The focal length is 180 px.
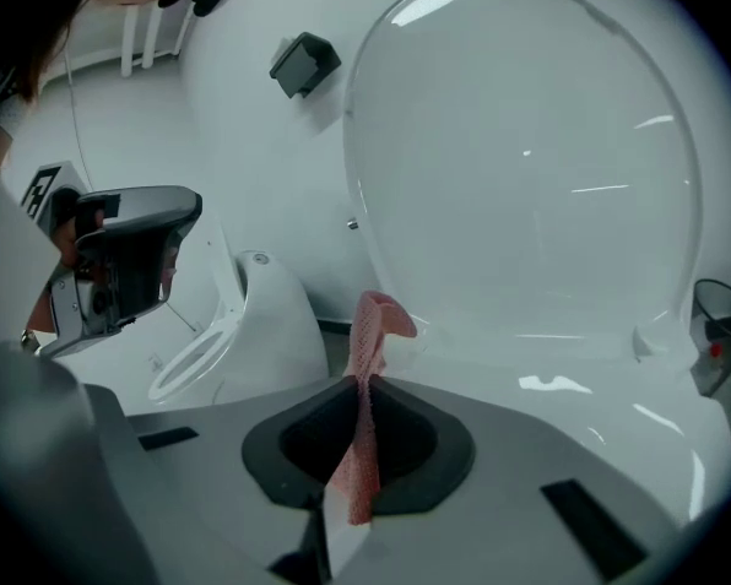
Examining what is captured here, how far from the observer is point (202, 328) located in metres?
0.93

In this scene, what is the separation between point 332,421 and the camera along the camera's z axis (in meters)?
0.08

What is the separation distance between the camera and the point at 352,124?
0.17m

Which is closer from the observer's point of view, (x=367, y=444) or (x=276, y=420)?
(x=276, y=420)

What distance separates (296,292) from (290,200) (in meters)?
0.40

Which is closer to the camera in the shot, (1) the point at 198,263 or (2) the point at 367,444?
(2) the point at 367,444

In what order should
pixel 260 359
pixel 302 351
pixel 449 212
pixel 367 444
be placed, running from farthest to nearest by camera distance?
pixel 302 351 > pixel 260 359 > pixel 449 212 > pixel 367 444

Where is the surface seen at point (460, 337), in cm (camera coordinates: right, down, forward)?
(10.8, 5.2, 19.6)

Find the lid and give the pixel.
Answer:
(532, 156)

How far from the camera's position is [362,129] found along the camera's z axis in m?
0.17

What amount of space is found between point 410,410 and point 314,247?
77.9 cm

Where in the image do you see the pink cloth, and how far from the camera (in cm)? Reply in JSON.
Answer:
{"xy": [368, 339], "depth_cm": 11.7}

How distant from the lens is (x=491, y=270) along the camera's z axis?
16.7 cm

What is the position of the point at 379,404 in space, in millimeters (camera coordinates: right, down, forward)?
(8, 60, 91)

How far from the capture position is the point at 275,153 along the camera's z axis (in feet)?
1.93

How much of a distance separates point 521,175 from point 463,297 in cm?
13.3

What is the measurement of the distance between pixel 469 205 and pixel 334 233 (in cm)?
57.3

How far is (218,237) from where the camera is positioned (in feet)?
1.60

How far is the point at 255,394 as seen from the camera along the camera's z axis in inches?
18.24
